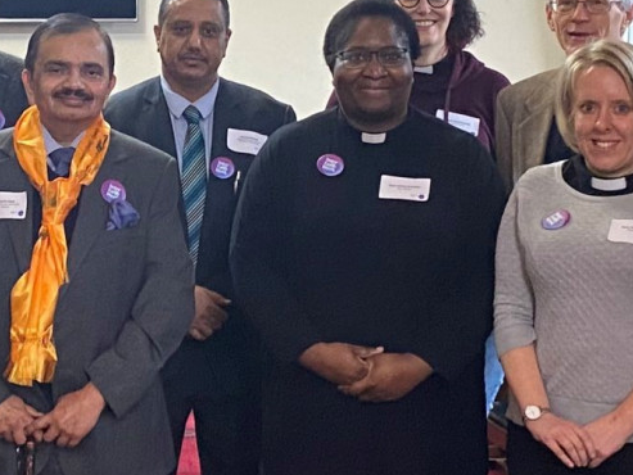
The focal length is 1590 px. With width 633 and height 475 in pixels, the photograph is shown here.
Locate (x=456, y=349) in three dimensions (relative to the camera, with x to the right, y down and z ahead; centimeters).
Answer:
(26, 21, 307)

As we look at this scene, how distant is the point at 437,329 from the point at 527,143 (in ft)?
2.37

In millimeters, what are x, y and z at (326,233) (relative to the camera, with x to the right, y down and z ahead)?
(19, -9, 3120)

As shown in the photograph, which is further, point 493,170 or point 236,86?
point 236,86

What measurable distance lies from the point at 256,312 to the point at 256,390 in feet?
1.75

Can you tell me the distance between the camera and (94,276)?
3.04 m

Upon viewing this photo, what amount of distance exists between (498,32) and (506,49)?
0.09 meters

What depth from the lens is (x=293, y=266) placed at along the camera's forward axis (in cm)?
316

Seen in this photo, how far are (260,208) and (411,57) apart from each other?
42 centimetres

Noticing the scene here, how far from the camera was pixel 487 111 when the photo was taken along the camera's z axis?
378 cm

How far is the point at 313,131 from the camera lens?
125 inches

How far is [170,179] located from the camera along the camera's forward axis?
3.16 metres

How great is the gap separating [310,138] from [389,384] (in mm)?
519

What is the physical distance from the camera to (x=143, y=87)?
146 inches

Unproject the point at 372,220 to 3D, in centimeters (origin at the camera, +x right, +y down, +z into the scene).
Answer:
(11, -3, 310)

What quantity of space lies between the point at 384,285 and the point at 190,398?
0.71 m

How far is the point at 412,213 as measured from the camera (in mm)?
3096

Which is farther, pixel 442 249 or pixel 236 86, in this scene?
pixel 236 86

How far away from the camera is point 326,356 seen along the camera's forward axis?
10.0ft

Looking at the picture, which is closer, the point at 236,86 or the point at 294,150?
the point at 294,150

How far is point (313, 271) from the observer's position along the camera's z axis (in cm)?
313
